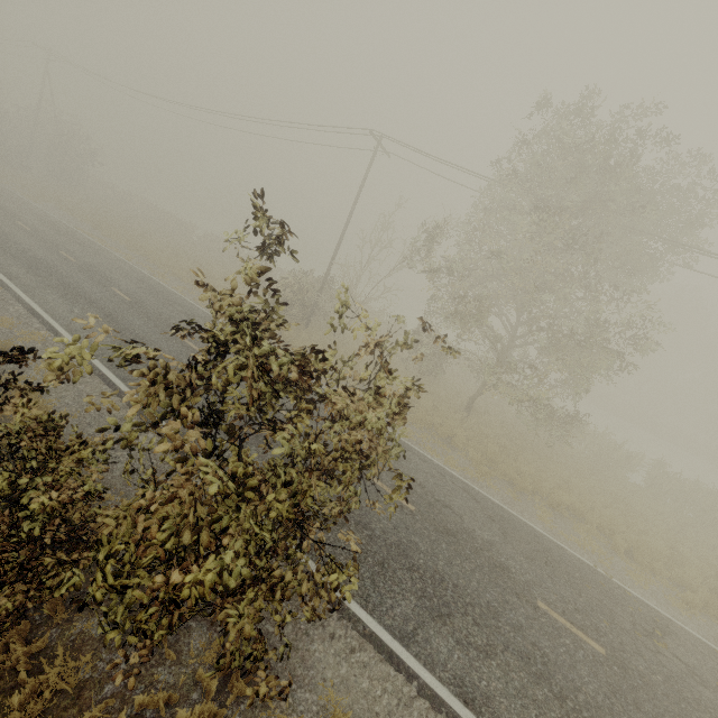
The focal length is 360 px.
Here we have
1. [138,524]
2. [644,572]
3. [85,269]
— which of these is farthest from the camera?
[85,269]

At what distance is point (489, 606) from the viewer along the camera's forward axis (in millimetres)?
7941

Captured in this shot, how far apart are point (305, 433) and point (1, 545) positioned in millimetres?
3351

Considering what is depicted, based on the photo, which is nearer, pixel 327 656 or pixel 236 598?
pixel 236 598

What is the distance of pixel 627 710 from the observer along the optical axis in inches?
271

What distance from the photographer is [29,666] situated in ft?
15.2

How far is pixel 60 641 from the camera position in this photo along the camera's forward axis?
496cm

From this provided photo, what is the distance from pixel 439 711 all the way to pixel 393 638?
117cm

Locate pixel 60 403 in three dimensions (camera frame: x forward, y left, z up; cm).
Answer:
(904, 753, -112)

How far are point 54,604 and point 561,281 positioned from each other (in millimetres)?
17142

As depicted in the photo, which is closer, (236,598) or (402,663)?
(236,598)

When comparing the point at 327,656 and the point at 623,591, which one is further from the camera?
the point at 623,591

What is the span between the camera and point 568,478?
16.8 meters

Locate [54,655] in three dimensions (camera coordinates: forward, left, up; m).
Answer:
(4.82, 4.09, -3.99)

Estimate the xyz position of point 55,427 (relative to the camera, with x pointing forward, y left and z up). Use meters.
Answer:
(4.13, 3.49, -0.79)

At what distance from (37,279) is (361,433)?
55.8 ft

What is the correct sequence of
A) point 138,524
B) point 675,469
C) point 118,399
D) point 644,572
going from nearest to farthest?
point 138,524
point 118,399
point 644,572
point 675,469
